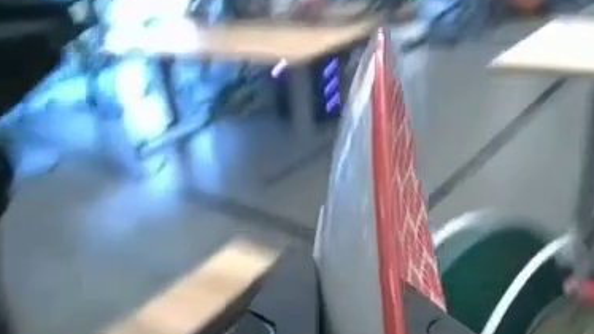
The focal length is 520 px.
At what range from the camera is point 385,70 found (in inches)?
3.86

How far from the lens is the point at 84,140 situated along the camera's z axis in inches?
155.35

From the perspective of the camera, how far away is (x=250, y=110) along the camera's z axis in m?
4.17

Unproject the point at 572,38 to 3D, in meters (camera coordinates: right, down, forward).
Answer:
(1.035, -0.479, 1.928)

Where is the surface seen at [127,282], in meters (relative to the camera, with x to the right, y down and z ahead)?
(-0.740, 0.505, 2.242)

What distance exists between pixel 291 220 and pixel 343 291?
2484mm

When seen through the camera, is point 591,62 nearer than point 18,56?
No

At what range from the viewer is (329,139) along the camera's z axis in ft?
11.28

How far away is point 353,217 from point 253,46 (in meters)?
2.98

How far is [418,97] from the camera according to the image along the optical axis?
3969mm

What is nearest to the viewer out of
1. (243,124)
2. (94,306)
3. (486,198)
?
(94,306)

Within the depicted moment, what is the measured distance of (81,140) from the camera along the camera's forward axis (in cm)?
395.0

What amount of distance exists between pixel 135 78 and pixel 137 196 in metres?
1.80

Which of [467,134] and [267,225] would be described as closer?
[267,225]

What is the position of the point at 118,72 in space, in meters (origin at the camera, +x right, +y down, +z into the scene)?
(-1.539, -0.814, 4.463)

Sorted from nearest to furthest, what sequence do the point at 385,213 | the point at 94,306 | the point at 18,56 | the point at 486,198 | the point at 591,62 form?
the point at 385,213
the point at 18,56
the point at 591,62
the point at 94,306
the point at 486,198

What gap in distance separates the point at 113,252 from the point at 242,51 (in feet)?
4.15

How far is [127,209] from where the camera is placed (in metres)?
2.87

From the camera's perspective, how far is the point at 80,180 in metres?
3.30

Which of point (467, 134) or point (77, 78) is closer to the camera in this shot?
point (467, 134)

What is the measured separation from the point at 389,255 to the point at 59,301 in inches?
94.93

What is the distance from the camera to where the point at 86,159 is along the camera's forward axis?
3.59 m

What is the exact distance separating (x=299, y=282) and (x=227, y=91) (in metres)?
4.31
